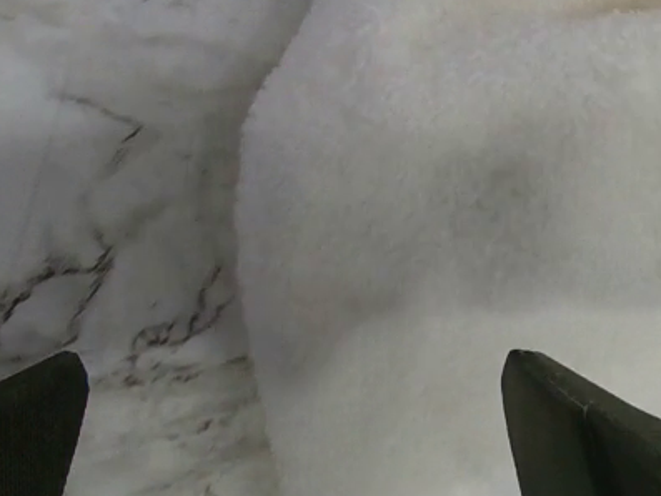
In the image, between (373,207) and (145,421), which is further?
(145,421)

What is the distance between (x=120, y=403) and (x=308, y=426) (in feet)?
0.14

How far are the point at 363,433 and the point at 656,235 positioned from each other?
79mm

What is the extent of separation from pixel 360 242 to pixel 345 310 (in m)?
0.02

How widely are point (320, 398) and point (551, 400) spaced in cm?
5.9

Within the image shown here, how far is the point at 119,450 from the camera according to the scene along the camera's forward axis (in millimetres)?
169

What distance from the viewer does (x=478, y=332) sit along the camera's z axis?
16.5 centimetres

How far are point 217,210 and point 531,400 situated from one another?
7.4 cm

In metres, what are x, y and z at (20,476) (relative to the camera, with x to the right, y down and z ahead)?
(-0.050, 0.037, 0.114)

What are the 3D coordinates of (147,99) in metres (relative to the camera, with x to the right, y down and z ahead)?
(-0.035, -0.028, 0.139)

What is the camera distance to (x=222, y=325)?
0.17 meters

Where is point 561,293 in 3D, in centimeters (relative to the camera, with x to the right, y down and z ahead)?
(5.2, 1.0, 16.1)

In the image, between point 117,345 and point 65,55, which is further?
point 117,345

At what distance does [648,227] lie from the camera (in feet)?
0.49

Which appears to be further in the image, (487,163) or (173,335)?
(173,335)

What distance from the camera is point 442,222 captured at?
0.15 meters

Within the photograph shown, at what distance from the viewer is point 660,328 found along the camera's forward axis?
192mm

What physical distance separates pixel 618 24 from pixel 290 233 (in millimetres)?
74

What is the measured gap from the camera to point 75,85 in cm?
13.3

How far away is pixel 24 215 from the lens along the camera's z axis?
139 mm

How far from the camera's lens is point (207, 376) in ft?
0.56
